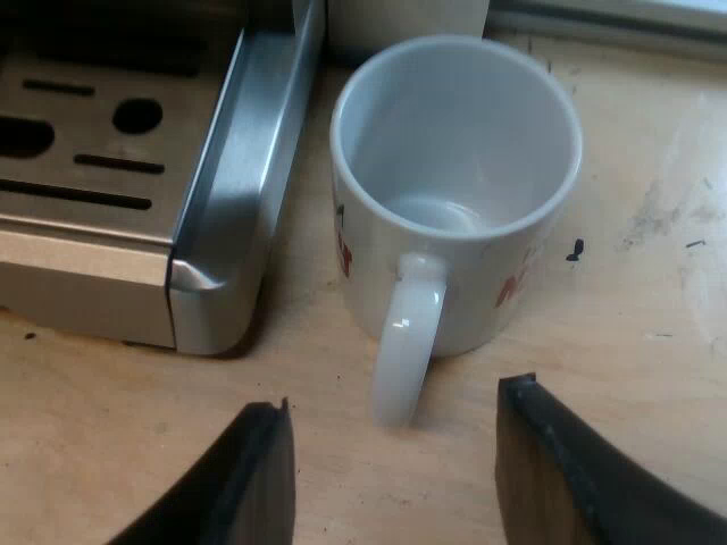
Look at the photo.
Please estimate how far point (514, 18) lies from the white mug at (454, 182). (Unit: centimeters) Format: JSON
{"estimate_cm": 12.4}
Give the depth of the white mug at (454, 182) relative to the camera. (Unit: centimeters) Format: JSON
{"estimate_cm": 30.4}
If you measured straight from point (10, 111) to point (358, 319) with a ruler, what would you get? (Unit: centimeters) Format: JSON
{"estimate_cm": 15.8}
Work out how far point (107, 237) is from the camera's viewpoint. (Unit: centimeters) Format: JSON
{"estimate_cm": 24.6}
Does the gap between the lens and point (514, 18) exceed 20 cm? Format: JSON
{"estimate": true}
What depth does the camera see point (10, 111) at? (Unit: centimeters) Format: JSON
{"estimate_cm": 27.0}
